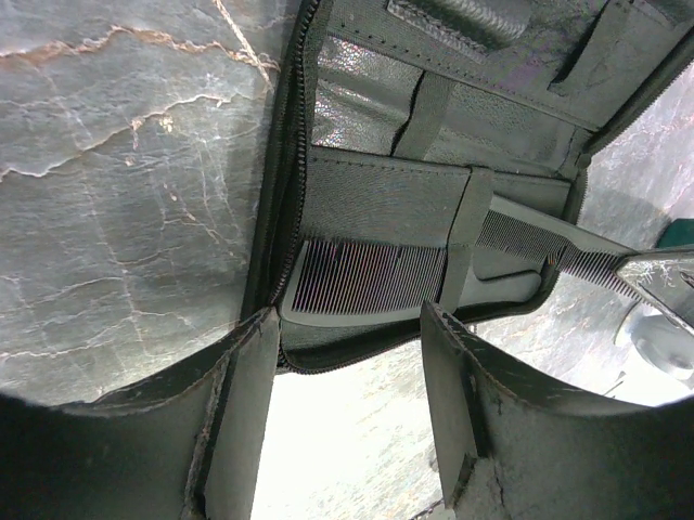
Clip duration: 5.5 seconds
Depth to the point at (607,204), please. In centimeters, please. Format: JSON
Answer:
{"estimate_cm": 33.7}
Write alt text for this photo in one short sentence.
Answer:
Combs in an open zippered case in front of a robot gripper.
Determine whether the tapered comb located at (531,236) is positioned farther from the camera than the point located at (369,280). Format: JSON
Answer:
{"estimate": true}
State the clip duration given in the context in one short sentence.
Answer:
The clip duration is 5.5 seconds.
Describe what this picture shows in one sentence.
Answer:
An open dark zippered case holding combs lies on a grey veined stone-like surface, with two dark gripper fingers reaching in from the bottom.
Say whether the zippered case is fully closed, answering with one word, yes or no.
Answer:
No
